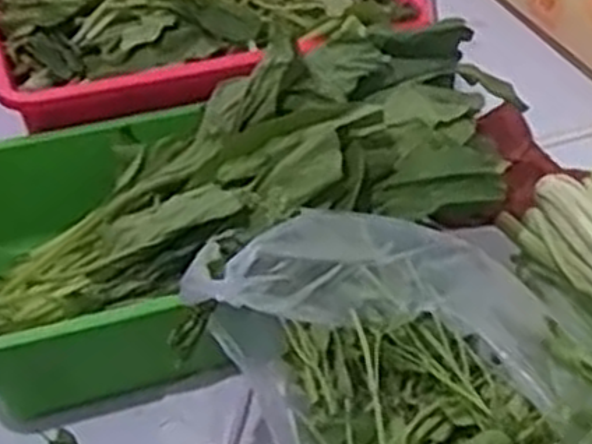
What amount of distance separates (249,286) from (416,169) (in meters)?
0.214

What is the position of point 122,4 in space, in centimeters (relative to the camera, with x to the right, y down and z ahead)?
(-15.6, -19.6, 93.8)

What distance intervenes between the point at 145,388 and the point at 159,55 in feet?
1.031

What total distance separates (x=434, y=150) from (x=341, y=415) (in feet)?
0.882

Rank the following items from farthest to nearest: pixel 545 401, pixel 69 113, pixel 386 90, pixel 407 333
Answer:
1. pixel 69 113
2. pixel 386 90
3. pixel 407 333
4. pixel 545 401

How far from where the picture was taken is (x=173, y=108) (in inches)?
33.97

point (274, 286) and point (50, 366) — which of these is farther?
point (50, 366)

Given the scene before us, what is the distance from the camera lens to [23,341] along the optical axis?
678mm

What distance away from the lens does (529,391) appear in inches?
19.19

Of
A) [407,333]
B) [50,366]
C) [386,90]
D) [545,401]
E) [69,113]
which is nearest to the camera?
[545,401]

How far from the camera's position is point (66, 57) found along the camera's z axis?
3.031 ft

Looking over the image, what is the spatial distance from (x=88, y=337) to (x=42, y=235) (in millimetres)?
198

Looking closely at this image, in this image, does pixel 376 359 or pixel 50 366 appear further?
pixel 50 366

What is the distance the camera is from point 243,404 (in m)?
0.729

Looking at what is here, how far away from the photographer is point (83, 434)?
2.414ft

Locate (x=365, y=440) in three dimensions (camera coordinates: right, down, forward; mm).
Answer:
(35, 109, 507)

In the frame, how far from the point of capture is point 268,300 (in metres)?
0.545

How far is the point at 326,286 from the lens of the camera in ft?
1.794

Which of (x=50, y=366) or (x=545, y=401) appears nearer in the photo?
(x=545, y=401)

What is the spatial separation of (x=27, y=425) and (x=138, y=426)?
0.256 feet

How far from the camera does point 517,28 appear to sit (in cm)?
124.2

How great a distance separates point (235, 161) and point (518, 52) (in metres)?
0.647

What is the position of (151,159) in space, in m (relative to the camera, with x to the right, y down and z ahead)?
(-0.111, -0.048, 0.798)
